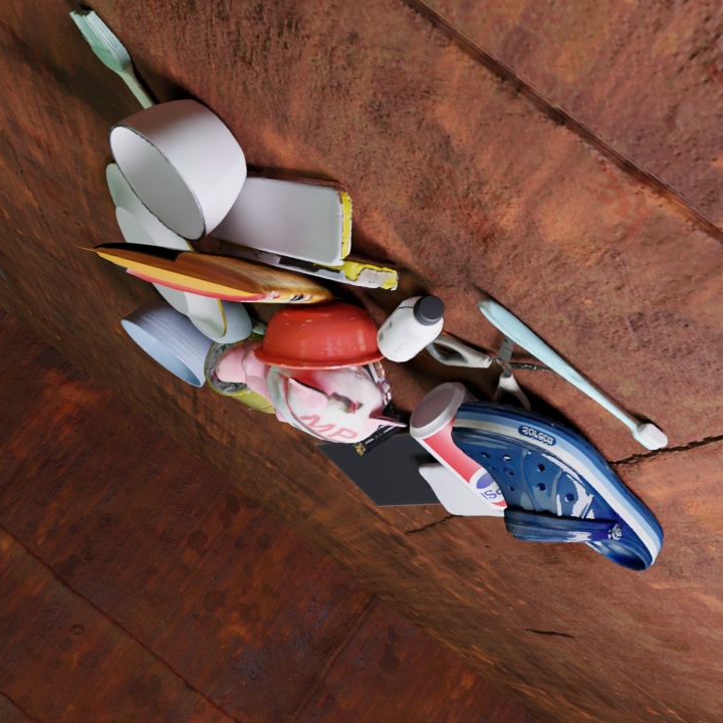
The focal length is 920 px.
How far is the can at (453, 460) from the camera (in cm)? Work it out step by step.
Opposite edges: (436, 386), (476, 516)
Real size: about 13.4 cm
Size in pixels = sqrt((476 - 436)^2 + (516 - 386)^2) = 136 px
Distance = focal length * real size / size in pixels = 920 * 13.4 / 136 = 90.6 cm
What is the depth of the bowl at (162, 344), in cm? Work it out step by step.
Opposite edges: (126, 317), (204, 385)
Real size: about 15.3 cm
Size in pixels = sqrt((204 - 126)^2 + (385 - 317)^2) = 103 px
Distance = focal length * real size / size in pixels = 920 * 15.3 / 103 = 136.7 cm
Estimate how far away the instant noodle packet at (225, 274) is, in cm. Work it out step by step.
Opposite edges: (98, 255), (329, 290)
Real size: about 20.9 cm
Size in pixels = sqrt((329 - 98)^2 + (290 - 255)^2) = 234 px
Distance = focal length * real size / size in pixels = 920 * 20.9 / 234 = 82.2 cm
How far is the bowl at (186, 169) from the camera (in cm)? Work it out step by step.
Opposite edges: (129, 116), (213, 230)
Real size: about 11.8 cm
Size in pixels = sqrt((213 - 129)^2 + (230 - 116)^2) = 142 px
Distance = focal length * real size / size in pixels = 920 * 11.8 / 142 = 76.5 cm
